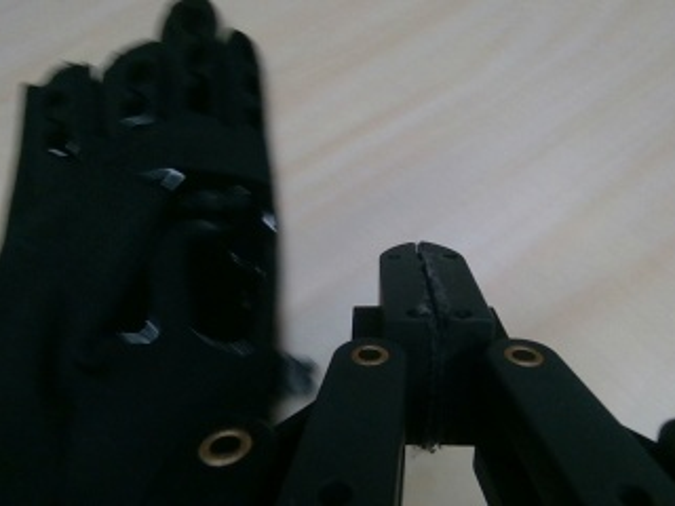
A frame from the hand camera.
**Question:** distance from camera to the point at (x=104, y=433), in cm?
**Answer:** 13.2 cm

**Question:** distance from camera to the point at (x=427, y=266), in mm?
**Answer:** 93 mm

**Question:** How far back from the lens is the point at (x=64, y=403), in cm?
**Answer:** 13.7 cm

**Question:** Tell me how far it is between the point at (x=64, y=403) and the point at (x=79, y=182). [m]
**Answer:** 0.080 m

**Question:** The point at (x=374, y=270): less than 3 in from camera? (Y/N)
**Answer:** N

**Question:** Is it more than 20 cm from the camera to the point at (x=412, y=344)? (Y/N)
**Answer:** N

